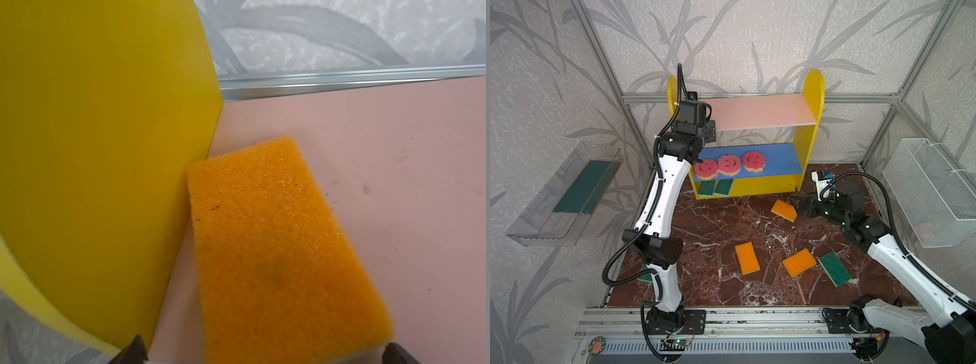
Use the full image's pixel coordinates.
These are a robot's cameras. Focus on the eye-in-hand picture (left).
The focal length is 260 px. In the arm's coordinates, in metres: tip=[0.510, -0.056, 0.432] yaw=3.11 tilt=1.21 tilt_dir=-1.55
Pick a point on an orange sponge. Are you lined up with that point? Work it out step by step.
Orange sponge: pixel (278, 261)
Where the gripper would land if lowered straight down: (260, 361)
Gap right in the picture: about 0.009 m
Gap up in the picture: about 0.034 m
Picture right, in the arm's axes = (cos(yaw), sin(yaw)) = (cos(3.11), sin(3.11)) = (-1.000, 0.032)
Picture up, in the arm's axes = (-sin(yaw), cos(yaw)) = (-0.032, -1.000)
Move = gap right * picture right + gap up * picture up = 0.009 * (-1.000, 0.032) + 0.034 * (-0.032, -1.000) = (-0.010, -0.034) m
New position = tip + move = (0.510, -0.056) + (-0.010, -0.034) = (0.500, -0.090) m
Length of the move = sqrt((-0.010)^2 + (-0.034)^2) = 0.035 m
Lined up (within 0.02 m)? 0.035 >= 0.02, so no
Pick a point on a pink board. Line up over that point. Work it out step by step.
Pink board: pixel (475, 220)
Where the gripper would land if lowered straight down: (260, 361)
Gap right in the picture: about 0.109 m
Gap up in the picture: about 0.057 m
Picture right, in the arm's axes = (cos(yaw), sin(yaw)) = (cos(3.11), sin(3.11)) = (-1.000, 0.032)
Picture up, in the arm's axes = (-sin(yaw), cos(yaw)) = (-0.032, -1.000)
Move = gap right * picture right + gap up * picture up = 0.109 * (-1.000, 0.032) + 0.057 * (-0.032, -1.000) = (-0.111, -0.054) m
New position = tip + move = (0.510, -0.056) + (-0.111, -0.054) = (0.399, -0.110) m
Length of the move = sqrt((-0.111)^2 + (-0.054)^2) = 0.123 m
Lined up already (within 0.02 m)? 0.123 >= 0.02, so no
